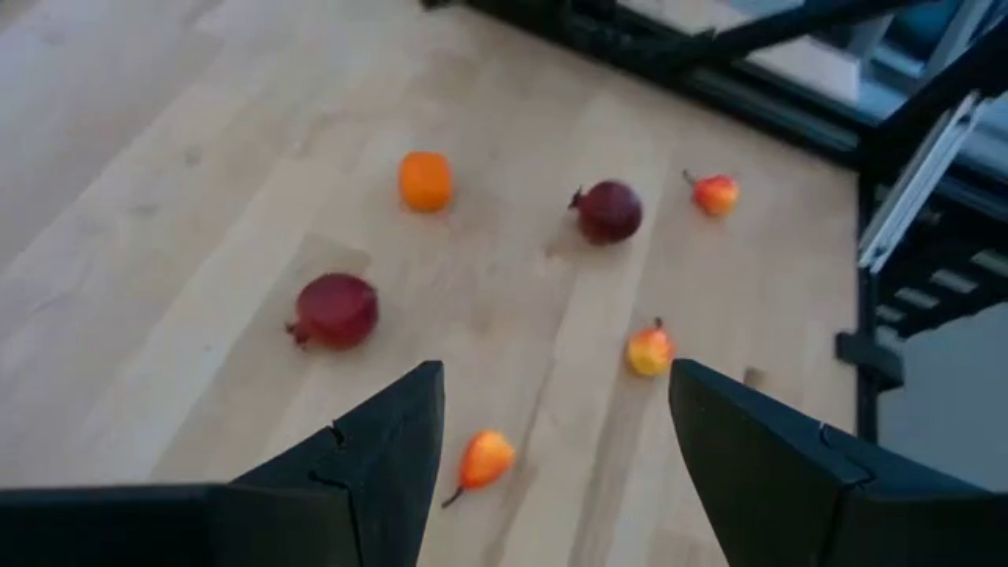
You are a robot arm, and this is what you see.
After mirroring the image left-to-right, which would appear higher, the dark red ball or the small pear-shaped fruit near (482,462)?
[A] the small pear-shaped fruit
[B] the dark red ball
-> B
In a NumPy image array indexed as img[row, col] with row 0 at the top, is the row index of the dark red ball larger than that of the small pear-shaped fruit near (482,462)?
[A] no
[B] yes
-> A
